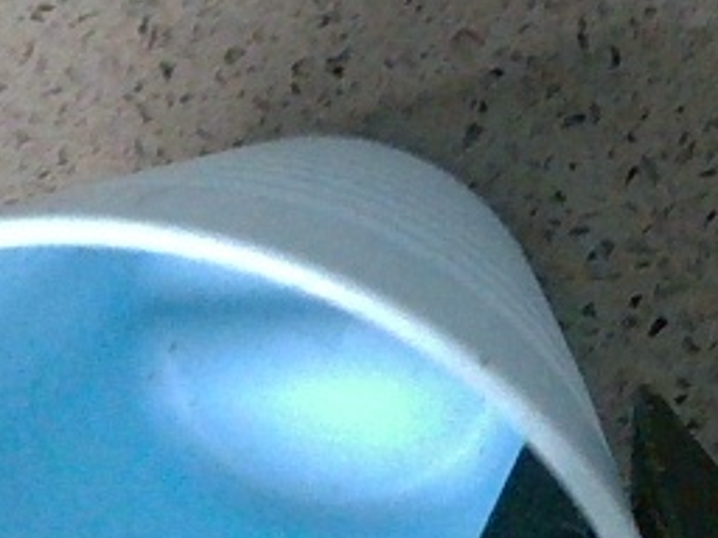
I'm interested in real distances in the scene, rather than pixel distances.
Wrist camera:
Please give distance of the spot at pixel (88, 18) from the spot at pixel (696, 424). Roughly is fine.
About 4 inches
Along the viewing direction, how far away is the spot at pixel (612, 54)? Roughly is fine.
About 5 inches
Calculate the distance from the spot at pixel (612, 54) to the spot at pixel (228, 88). Roughly is fine.
About 2 inches
the depth at the spot at pixel (680, 107)? Roughly is fine.
About 5 inches
Find the depth of the spot at pixel (88, 18). Roughly is fine.
About 6 inches
Let me know the depth of the spot at pixel (696, 424). Roughly is fine.
About 6 inches
